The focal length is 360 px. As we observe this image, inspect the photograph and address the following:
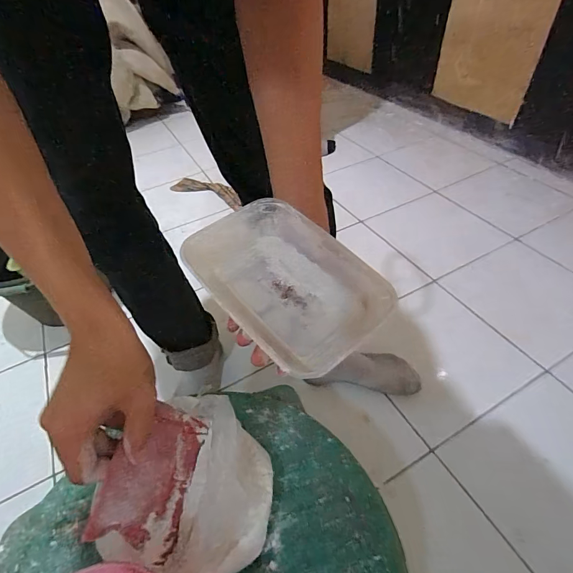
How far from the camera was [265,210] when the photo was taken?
35.4cm

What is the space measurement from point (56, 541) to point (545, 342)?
1016 millimetres

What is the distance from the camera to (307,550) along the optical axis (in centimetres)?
32.1

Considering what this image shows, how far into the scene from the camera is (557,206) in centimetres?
108.7

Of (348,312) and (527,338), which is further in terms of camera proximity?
(527,338)

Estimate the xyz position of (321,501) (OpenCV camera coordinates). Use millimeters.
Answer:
(34, 209, 344)

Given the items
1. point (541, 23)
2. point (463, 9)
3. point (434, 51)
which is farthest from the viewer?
point (434, 51)

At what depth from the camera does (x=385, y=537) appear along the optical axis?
1.061 ft

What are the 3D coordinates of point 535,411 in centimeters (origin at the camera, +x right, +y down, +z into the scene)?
(48.7, 24.4, 69.6)

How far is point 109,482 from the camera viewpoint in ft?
0.923

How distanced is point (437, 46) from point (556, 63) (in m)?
0.477

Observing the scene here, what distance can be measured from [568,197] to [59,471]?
145.0cm

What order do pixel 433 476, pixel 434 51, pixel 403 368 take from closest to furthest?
1. pixel 433 476
2. pixel 403 368
3. pixel 434 51

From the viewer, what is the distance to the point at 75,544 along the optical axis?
0.345 metres

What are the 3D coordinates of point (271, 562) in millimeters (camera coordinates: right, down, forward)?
(-13, 247, 318)

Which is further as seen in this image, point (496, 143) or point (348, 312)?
point (496, 143)

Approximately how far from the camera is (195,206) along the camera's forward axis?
1275 mm

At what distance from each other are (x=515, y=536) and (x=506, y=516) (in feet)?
0.083

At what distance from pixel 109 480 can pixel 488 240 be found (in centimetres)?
111.7

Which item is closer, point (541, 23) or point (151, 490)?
point (151, 490)

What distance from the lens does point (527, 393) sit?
71.5cm

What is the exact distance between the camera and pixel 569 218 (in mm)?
1050

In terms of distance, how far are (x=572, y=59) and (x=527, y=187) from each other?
0.370 meters
